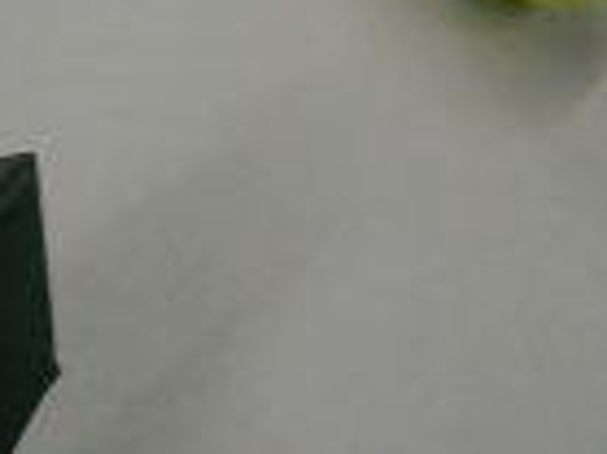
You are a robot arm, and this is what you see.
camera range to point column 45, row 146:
17.9cm.
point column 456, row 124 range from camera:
21.7cm.
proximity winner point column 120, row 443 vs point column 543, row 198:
Point column 120, row 443.
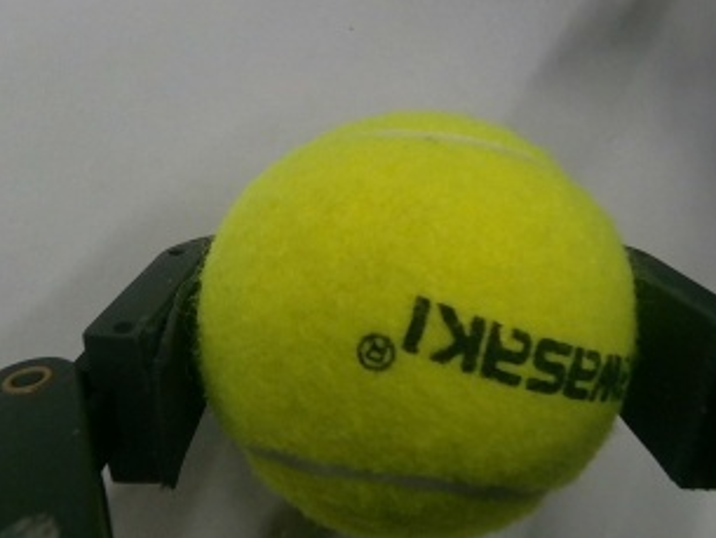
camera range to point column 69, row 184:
11.2cm.
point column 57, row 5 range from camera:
12.8cm.
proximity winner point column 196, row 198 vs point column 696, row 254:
Point column 196, row 198.
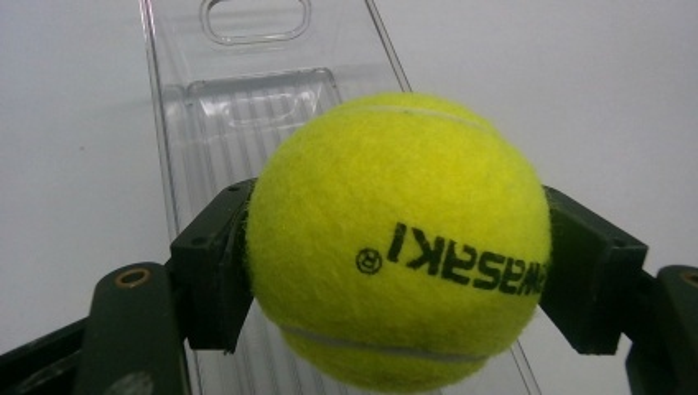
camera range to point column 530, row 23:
30.4cm.
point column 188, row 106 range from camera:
22.1cm.
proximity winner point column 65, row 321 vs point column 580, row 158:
Point column 65, row 321.
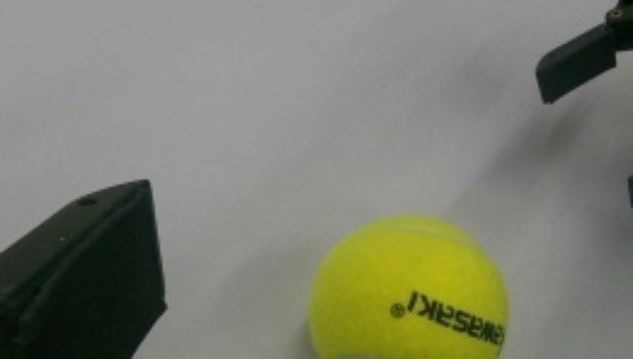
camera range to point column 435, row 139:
27.3cm.
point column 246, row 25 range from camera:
28.4cm.
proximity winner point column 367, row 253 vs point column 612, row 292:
Point column 367, row 253.
